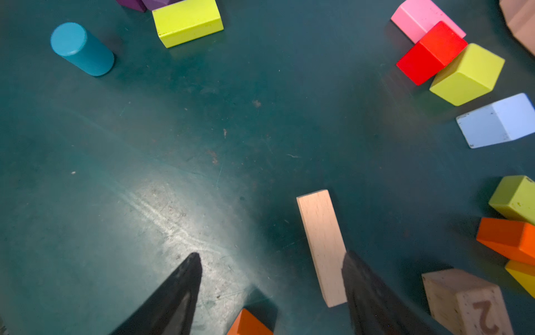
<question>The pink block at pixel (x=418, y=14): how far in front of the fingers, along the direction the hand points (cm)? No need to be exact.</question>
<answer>16</answer>
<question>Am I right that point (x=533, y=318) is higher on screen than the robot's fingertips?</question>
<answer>no</answer>
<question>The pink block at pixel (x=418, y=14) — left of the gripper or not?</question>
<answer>no</answer>
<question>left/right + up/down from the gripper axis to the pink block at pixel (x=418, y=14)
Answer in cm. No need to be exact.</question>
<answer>right by 15; up by 12</answer>
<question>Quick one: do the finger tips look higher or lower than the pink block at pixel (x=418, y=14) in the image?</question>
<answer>lower</answer>
